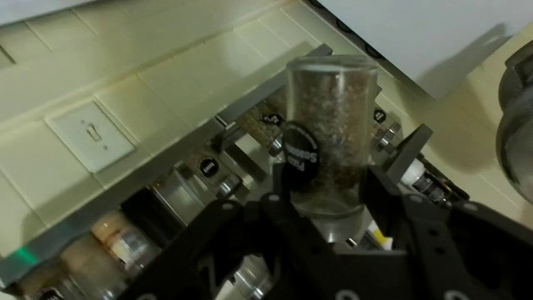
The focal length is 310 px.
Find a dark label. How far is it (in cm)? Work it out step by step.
Location: (208, 166)
Edge pixels: (203, 157), (214, 174)
Span in pixels = √((214 − 203)² + (174 − 157)²) = 20 px
Actual span ≈ 3.0 cm
Depth = focal length × actual span / span in pixels = 310 × 3.0 / 20 = 46.5 cm
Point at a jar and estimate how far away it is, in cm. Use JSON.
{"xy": [132, 249], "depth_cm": 36.8}
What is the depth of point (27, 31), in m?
0.55
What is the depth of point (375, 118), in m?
0.58
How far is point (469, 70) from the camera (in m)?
0.60
